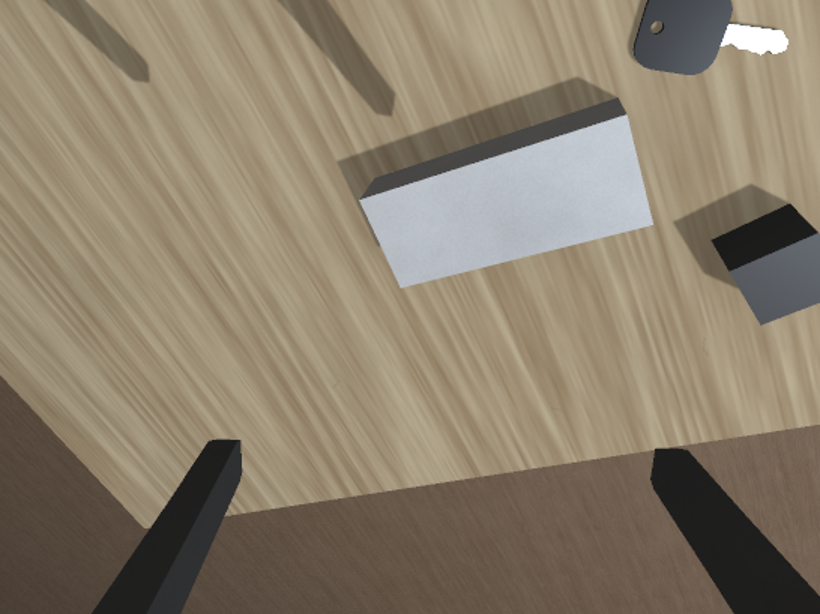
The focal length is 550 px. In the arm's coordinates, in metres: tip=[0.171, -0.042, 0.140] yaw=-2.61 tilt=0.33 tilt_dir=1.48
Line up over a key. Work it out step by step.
Key: at (694, 30)
Where the gripper would land: (491, 219)
Gap right in the picture ~ 0.056 m
Gap up in the picture ~ 0.065 m
Picture right, in the arm's axes = (cos(yaw), sin(yaw)) = (cos(-2.61), sin(-2.61)) = (-0.862, -0.507)
Picture up, in the arm's axes = (-sin(yaw), cos(yaw)) = (0.507, -0.862)
Move = gap right * picture right + gap up * picture up = 0.056 * (-0.862, -0.507) + 0.065 * (0.507, -0.862) = (-0.015, -0.084) m
Goal = tip + move = (0.171, -0.042) + (-0.015, -0.084) = (0.156, -0.126) m
Length of the move = sqrt((-0.015)**2 + (-0.084)**2) = 0.085 m
Lined up before the move (within 0.02 m)? 0.085 >= 0.02, so no
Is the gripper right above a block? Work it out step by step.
Block: at (511, 197)
Where the gripper would land: (491, 219)
Gap right in the picture ~ 0.006 m
Gap up in the picture ~ 0.009 m
Picture right, in the arm's axes = (cos(yaw), sin(yaw)) = (cos(-2.61), sin(-2.61)) = (-0.862, -0.507)
Picture up, in the arm's axes = (-sin(yaw), cos(yaw)) = (0.507, -0.862)
Move = gap right * picture right + gap up * picture up = 0.006 * (-0.862, -0.507) + 0.009 * (0.507, -0.862) = (-0.001, -0.011) m
Goal = tip + move = (0.171, -0.042) + (-0.001, -0.011) = (0.170, -0.053) m
Length of the move = sqrt((-0.001)**2 + (-0.011)**2) = 0.011 m
Lined up (within 0.02 m)? 0.011 < 0.02, so yes
